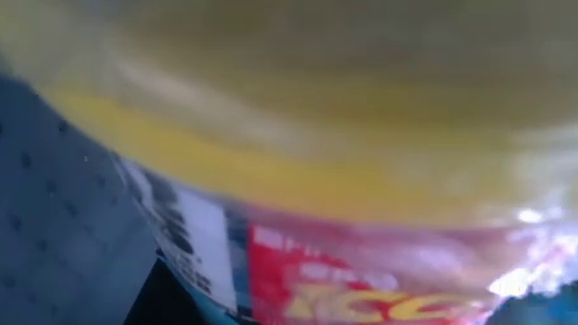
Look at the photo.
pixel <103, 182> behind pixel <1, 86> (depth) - 7.4 cm
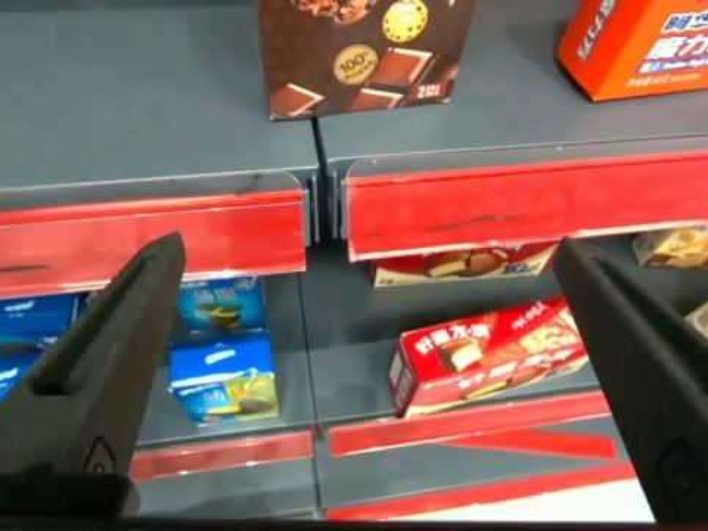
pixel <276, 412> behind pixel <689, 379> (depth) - 47.7 cm
